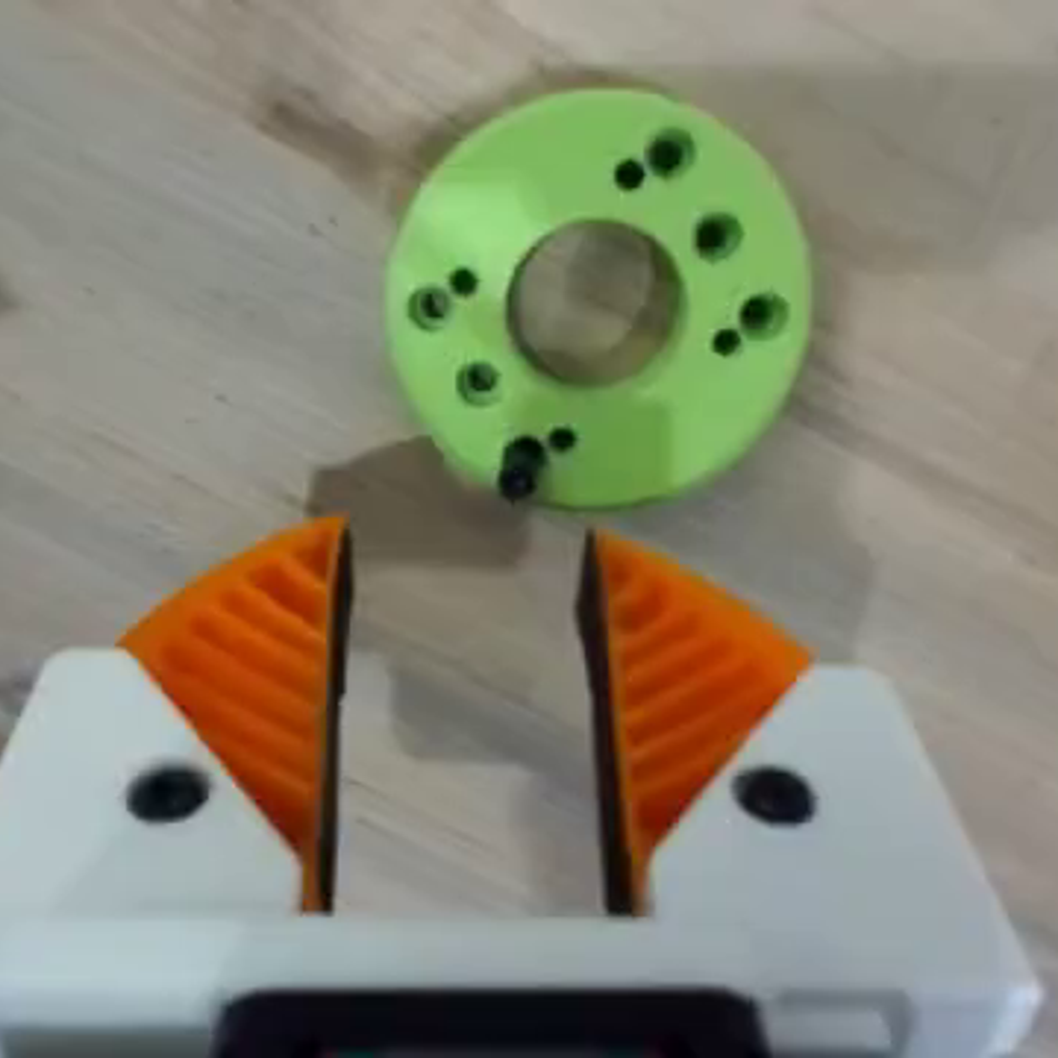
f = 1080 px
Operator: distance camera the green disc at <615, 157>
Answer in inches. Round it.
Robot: Its depth is about 9 in.
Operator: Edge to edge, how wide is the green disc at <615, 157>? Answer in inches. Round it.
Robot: It's about 4 in across.
